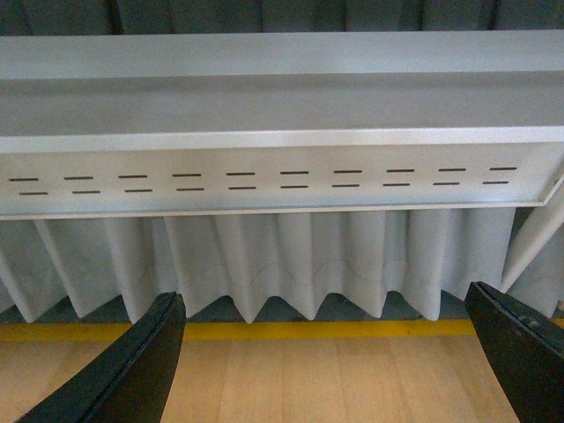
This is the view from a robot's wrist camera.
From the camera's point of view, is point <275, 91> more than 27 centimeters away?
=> Yes.
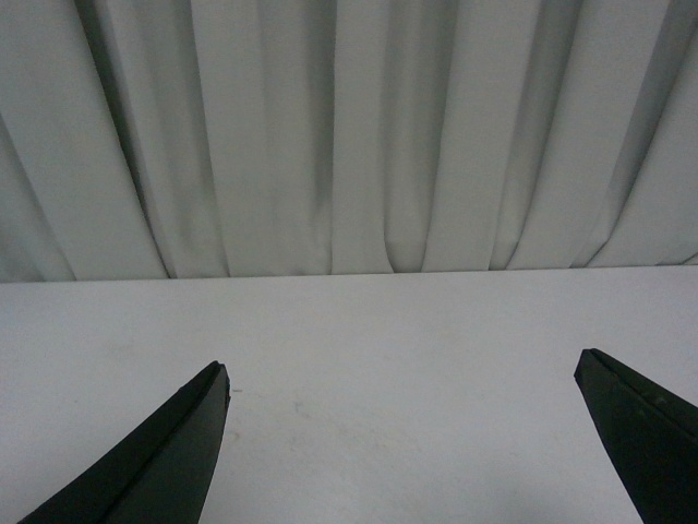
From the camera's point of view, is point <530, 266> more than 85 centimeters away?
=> No.
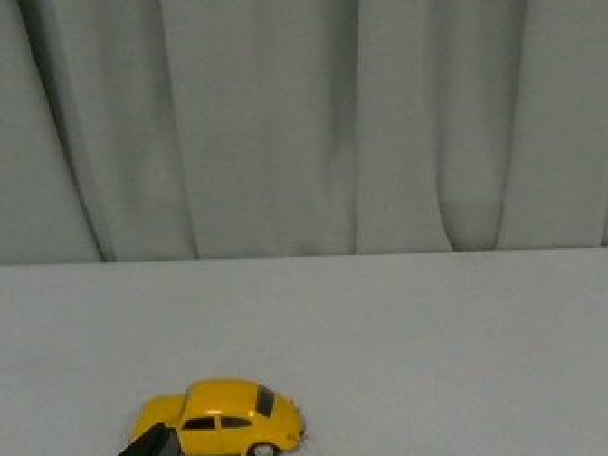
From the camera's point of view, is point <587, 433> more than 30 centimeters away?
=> Yes.
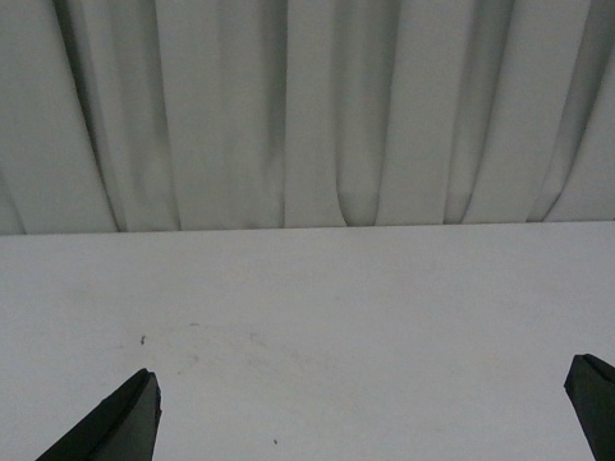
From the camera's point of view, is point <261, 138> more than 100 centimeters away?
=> No.
